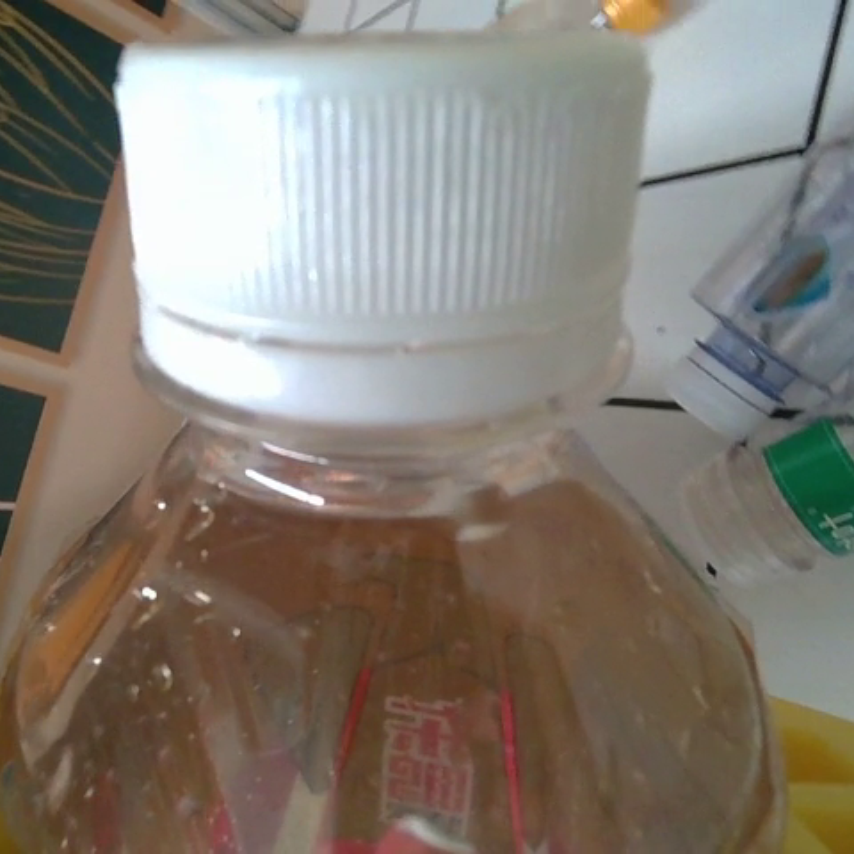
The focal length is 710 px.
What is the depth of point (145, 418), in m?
0.717
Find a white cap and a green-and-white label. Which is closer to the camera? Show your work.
White cap: pixel (710, 392), depth ≈ 22.2 cm
Green-and-white label: pixel (822, 484), depth ≈ 18.3 cm
Depths: 18.3 < 22.2
Closer to the camera: green-and-white label
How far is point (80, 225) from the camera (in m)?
0.672
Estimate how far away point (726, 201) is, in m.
0.276
